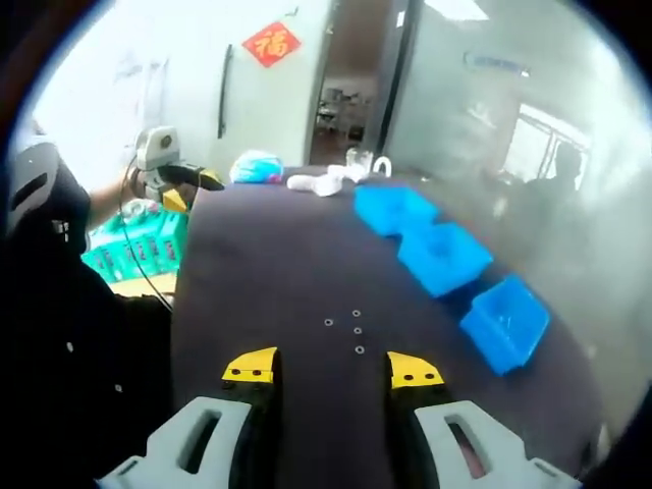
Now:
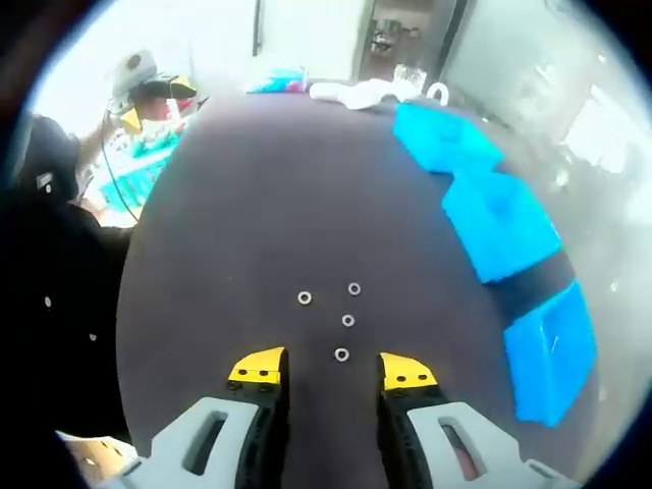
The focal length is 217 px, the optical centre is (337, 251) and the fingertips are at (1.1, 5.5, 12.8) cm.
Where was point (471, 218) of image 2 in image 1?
[418, 259]
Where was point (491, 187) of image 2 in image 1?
[432, 236]
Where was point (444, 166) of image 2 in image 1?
[395, 230]
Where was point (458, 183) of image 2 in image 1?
[407, 239]
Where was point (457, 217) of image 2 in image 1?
[410, 261]
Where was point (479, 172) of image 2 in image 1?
[421, 227]
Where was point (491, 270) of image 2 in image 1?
[439, 287]
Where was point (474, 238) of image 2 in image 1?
[423, 272]
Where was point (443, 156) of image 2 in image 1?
[393, 222]
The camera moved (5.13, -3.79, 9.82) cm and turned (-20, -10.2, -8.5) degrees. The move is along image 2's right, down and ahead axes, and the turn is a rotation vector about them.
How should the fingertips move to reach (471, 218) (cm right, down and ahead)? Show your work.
Same point in image 1: (418, 259)
Lens distortion: too large to triangulate
Depth ~ 18.8 cm
Right of the camera ~ 13.6 cm
Down from the camera ~ -3.3 cm
From the fingertips = (right, down, depth) - fingertips = (13.6, -3.3, 18.8) - (1.1, 5.5, 12.8) = (12.5, -8.8, 6.0) cm
Would closing now pinch that exact spot? no
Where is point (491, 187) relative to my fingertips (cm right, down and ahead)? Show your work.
Same point in image 1: (432, 236)
Lens distortion: too large to triangulate
Depth ~ 22.1 cm
Right of the camera ~ 20.1 cm
Down from the camera ~ -8.3 cm
From the fingertips = (right, down, depth) - fingertips = (20.1, -8.3, 22.1) - (1.1, 5.5, 12.8) = (19.0, -13.8, 9.3) cm
Would closing now pinch that exact spot? no
